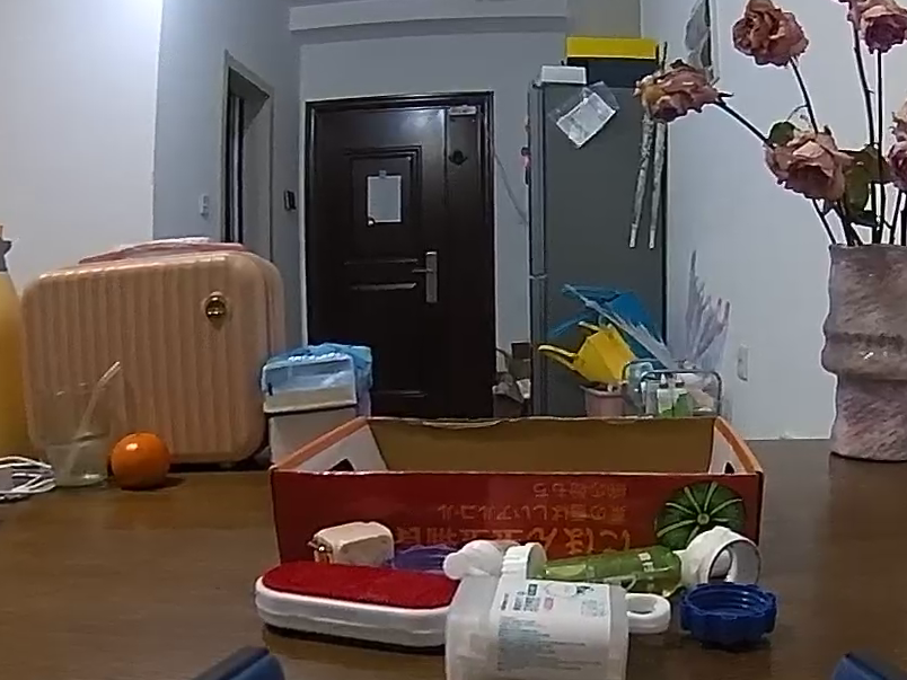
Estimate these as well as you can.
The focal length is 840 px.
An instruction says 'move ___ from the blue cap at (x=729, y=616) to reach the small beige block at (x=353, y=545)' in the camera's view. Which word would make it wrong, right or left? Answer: Right
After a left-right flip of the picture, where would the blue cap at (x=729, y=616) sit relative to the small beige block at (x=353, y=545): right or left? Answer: Left
